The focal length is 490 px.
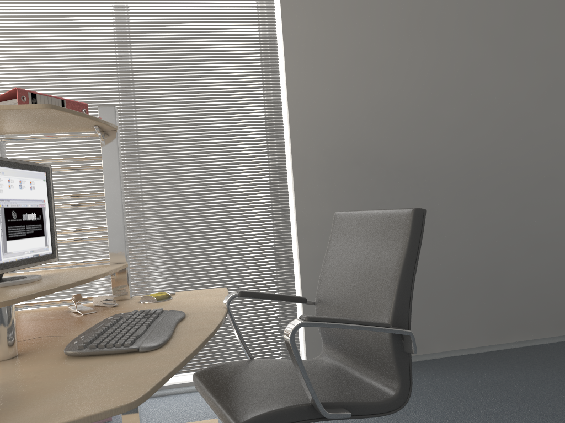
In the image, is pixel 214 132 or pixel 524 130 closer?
pixel 214 132

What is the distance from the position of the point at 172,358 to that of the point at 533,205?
303 centimetres

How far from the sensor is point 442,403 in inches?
99.7

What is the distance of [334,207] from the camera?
3.15 meters

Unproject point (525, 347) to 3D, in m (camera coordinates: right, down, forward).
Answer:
(1.66, 0.93, 3.33)

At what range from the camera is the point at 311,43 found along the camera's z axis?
3.13 meters

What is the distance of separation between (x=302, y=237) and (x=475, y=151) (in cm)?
134

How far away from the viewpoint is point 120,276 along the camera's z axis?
2.10 meters

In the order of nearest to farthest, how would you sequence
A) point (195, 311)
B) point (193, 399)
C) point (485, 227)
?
point (195, 311), point (193, 399), point (485, 227)

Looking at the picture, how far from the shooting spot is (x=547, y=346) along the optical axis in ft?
10.9

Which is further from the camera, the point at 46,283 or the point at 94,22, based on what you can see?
the point at 94,22

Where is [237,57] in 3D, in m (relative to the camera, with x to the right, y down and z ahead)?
(-0.29, -0.98, 3.11)

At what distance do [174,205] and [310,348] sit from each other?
1.25 m

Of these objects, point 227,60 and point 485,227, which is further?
point 485,227

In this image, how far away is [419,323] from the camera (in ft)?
10.7

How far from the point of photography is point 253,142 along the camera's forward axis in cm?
313

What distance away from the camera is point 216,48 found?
10.1ft

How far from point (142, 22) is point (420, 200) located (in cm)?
211

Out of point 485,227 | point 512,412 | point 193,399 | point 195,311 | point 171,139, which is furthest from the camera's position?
point 485,227

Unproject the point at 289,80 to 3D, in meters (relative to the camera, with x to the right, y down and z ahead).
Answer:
(0.05, -0.83, 3.11)

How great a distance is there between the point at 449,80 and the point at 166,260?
87.3 inches

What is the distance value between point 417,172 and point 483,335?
1203 mm

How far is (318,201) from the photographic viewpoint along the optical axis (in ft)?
10.3
